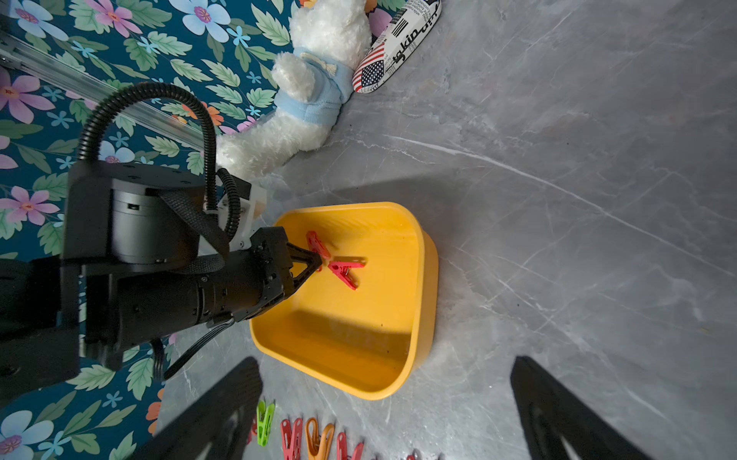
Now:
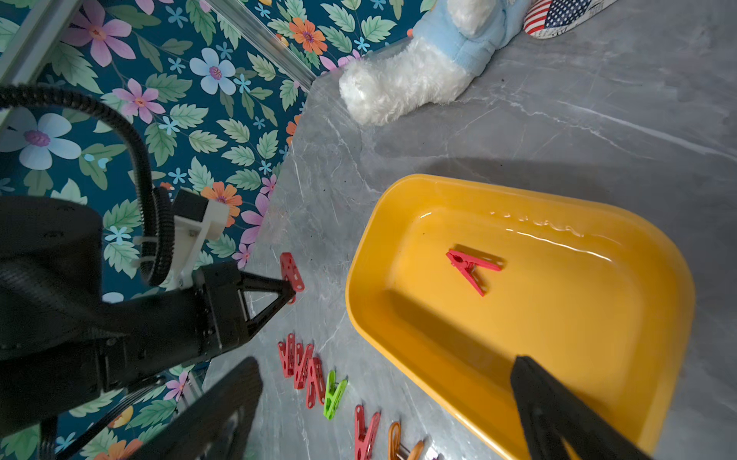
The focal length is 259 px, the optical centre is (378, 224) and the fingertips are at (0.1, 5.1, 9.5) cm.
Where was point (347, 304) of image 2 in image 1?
[254, 338]
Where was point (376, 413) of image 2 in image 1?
[298, 419]
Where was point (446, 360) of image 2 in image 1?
[337, 349]
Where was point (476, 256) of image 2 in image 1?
[348, 261]
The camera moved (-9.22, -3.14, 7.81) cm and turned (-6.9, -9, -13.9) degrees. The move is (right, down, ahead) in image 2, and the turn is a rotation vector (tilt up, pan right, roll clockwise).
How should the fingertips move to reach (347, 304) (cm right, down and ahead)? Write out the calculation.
In image 1: (254, 338)
Lens distortion: small
Corrected for the turn = (254, 338) rotated by (6.9, 9, 13.9) degrees = (287, 272)
Parallax in x = 287 - 347 = -60 px
Pixels from centre = 287 - 378 = -91 px
Depth = (focal length * move right - pixels from centre * move ahead) / parallax = (259 * (-9.22) - (-91) * 7.81) / (-60) = (-2387.98 - (-710.71)) / (-60) = -1677.27 / (-60) = 28.0 cm
Right of the camera ≈ -3.4 cm
Down from the camera ≈ 8.1 cm
From the fingertips = (right, down, depth) - fingertips = (-3.4, 8.1, 28.0) - (0.1, 5.1, 9.5) = (-3.5, 3.0, 18.5) cm
If I closed now, would that point be between the fingertips? no
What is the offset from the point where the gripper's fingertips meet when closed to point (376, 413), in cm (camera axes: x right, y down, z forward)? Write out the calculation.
In image 1: (298, 419)
Lens distortion: small
Corrected for the turn = (298, 419) rotated by (6.9, 9, 13.9) degrees = (309, 350)
Parallax in x = 309 - 376 = -67 px
Pixels from centre = 309 - 378 = -69 px
Depth = (focal length * move right - pixels from centre * move ahead) / parallax = (259 * (-9.22) - (-69) * 7.81) / (-67) = (-2387.98 - (-538.89)) / (-67) = -1849.09 / (-67) = 27.6 cm
Right of the camera ≈ -0.3 cm
Down from the camera ≈ 18.9 cm
From the fingertips = (right, down, depth) - fingertips = (-0.3, 18.9, 27.6) - (0.1, 5.1, 9.5) = (-0.4, 13.8, 18.1) cm
If I closed now, would that point be between the fingertips? no
